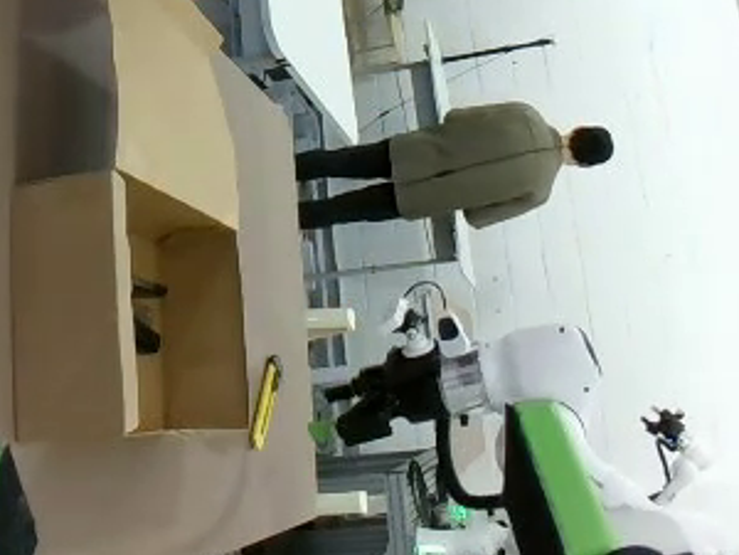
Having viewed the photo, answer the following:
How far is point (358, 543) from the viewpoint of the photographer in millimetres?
2724

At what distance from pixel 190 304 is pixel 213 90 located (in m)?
0.200

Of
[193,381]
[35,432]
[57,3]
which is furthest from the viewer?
[193,381]

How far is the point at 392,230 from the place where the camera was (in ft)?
13.803

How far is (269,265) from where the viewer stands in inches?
45.68

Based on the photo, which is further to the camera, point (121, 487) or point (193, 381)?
point (193, 381)

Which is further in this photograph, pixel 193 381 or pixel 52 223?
pixel 193 381

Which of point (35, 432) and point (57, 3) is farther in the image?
point (57, 3)

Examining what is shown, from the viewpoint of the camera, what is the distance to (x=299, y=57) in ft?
4.719

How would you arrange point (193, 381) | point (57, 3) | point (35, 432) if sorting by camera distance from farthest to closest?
1. point (193, 381)
2. point (57, 3)
3. point (35, 432)

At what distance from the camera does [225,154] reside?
2.633 feet

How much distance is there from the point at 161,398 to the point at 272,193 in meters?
0.457

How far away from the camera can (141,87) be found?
0.637m

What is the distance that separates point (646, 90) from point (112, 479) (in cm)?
419.8

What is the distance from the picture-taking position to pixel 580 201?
4417mm

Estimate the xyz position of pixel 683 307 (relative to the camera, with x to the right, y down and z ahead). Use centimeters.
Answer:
(155.0, 16.6, 422.3)

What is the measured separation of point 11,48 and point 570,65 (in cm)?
423.2

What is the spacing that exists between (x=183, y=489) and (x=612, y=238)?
3.815 meters

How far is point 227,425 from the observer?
77.9cm

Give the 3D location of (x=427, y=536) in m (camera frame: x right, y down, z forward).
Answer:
(0.192, 0.804, 2.703)

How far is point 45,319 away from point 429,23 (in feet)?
14.547

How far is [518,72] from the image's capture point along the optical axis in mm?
4582

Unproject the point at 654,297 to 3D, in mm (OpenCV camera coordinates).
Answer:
(1408, 115, 4268)
